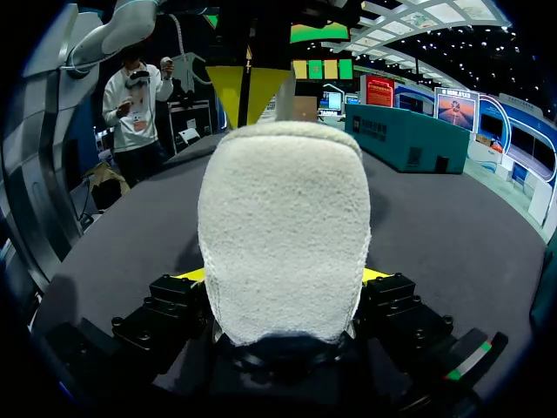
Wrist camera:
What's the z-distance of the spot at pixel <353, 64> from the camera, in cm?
Looks like 539.5cm.

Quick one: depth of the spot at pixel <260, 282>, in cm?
5.1cm.

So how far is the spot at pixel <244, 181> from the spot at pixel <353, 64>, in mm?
It's about 8061mm.

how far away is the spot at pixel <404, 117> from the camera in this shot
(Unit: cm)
The depth is 30.2cm.

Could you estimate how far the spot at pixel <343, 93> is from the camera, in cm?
I'd estimate 531.2cm.

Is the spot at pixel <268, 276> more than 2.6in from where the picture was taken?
no

